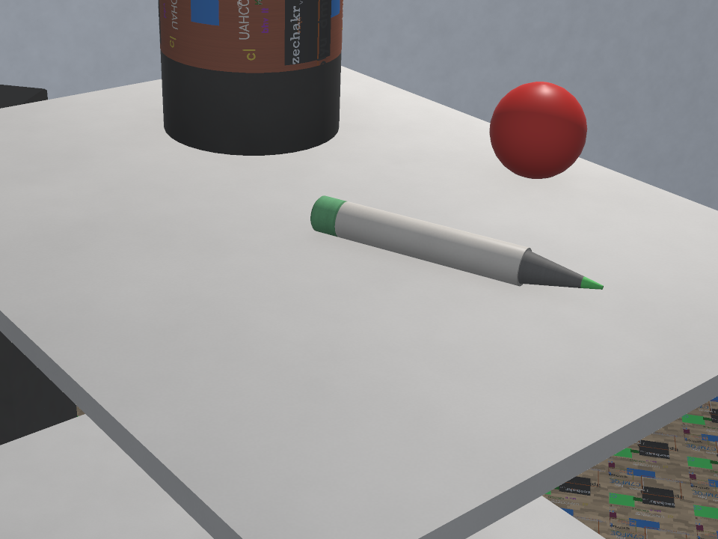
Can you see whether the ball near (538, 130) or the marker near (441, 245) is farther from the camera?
the ball

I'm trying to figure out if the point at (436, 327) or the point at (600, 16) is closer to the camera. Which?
the point at (436, 327)

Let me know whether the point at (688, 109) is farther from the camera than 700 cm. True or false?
false

